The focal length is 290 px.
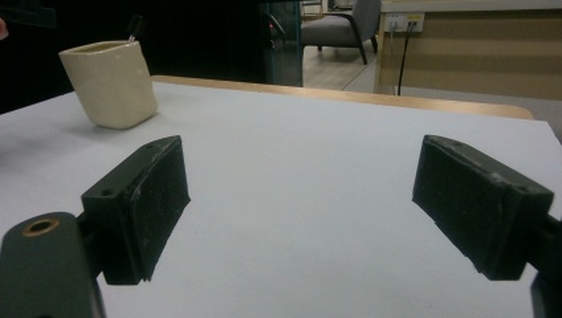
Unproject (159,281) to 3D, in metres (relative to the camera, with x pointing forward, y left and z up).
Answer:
(0.195, 0.082, -0.083)

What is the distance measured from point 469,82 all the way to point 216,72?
127.7 cm

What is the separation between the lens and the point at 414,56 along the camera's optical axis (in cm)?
142.2

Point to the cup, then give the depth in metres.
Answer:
(109, 82), 0.375 metres

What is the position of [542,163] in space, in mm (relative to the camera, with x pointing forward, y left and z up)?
(269, -247, -5)

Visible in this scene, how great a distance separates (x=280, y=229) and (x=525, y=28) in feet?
4.969

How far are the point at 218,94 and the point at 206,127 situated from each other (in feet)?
0.461

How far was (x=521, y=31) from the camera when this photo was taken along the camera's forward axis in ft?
3.916

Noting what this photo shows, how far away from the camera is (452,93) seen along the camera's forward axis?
143.0cm

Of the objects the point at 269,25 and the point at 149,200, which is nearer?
the point at 149,200

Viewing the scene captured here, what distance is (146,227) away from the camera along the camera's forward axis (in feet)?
0.248

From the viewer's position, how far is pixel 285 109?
0.440 meters

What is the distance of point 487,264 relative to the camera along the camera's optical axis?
0.246ft

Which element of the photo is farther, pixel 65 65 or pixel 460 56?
pixel 460 56

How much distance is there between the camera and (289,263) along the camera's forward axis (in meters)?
0.199

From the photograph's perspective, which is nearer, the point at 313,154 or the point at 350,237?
the point at 350,237

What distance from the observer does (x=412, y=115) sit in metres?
0.381

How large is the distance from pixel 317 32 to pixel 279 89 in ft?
9.397
